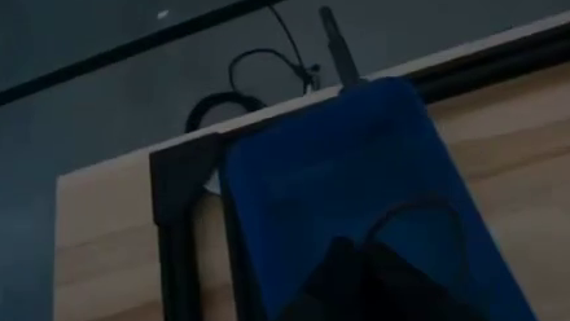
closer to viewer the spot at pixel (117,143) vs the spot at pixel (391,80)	spot at pixel (391,80)
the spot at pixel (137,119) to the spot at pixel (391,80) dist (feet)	4.5
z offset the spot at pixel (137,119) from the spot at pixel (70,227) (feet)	3.7
